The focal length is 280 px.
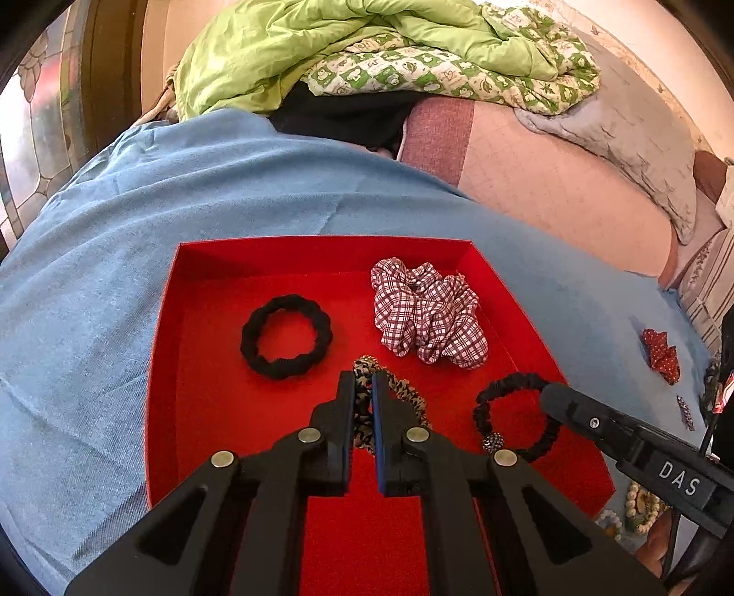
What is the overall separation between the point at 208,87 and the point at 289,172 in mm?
264

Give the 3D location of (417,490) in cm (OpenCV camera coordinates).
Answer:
(1.5, 5.1, 6.5)

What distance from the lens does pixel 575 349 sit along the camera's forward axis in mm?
221

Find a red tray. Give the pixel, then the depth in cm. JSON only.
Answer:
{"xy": [197, 367], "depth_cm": 14.0}

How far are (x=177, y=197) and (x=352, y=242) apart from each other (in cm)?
20.2

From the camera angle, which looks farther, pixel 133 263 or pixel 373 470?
pixel 133 263

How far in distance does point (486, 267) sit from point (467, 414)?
122 mm

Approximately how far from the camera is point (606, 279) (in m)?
0.352

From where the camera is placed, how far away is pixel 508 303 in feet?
0.647

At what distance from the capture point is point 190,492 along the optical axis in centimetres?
5.1

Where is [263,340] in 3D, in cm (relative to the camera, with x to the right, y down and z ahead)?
(-6.1, 2.1, 16.2)

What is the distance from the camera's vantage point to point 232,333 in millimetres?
160

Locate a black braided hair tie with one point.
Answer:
(286,337)

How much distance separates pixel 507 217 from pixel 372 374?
399 millimetres

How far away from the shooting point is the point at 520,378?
0.140 metres

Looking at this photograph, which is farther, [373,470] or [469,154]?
[469,154]

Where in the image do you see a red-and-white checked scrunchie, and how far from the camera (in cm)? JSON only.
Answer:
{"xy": [427, 317], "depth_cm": 16.6}

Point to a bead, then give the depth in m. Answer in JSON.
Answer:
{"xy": [492, 442], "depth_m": 0.142}

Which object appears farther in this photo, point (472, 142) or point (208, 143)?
point (472, 142)

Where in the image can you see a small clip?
(685, 413)

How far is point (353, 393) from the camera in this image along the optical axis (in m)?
0.104

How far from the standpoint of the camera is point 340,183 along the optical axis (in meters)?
0.323

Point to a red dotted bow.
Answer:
(661,349)
